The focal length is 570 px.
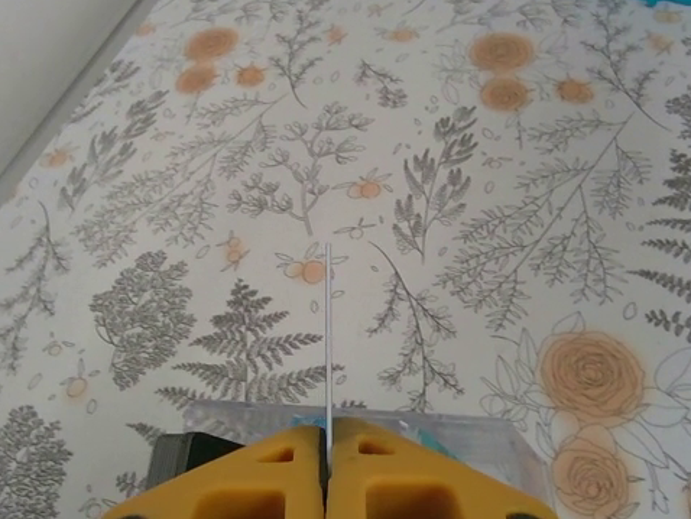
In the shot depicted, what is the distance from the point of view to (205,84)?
1.238 feet

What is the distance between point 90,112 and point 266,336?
8.84 inches

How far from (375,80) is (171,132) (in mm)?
133

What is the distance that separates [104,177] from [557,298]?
261 millimetres

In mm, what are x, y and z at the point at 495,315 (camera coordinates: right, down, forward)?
(66, 25, 255)

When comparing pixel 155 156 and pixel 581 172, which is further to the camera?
pixel 155 156

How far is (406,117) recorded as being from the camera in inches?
13.19

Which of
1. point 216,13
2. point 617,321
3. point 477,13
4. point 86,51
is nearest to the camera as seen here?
point 617,321

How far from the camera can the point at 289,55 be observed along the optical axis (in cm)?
38.5

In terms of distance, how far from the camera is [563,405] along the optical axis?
230 millimetres

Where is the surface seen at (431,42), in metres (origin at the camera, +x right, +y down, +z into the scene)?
(0.057, -0.143, 0.374)

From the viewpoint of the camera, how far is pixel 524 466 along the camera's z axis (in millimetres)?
217

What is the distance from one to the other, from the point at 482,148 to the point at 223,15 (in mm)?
238

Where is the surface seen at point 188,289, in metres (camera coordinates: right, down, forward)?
(-0.078, 0.015, 0.281)

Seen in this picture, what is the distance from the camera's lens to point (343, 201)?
11.93 inches

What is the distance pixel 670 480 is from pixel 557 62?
0.24 meters

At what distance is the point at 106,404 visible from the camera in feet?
0.82

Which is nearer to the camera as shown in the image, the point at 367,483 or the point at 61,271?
the point at 367,483

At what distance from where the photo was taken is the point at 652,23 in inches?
14.11

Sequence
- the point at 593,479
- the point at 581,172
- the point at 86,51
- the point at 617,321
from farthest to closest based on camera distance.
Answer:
1. the point at 86,51
2. the point at 581,172
3. the point at 617,321
4. the point at 593,479

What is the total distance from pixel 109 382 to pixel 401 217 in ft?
0.53

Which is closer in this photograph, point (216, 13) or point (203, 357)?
point (203, 357)

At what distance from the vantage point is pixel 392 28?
388 millimetres
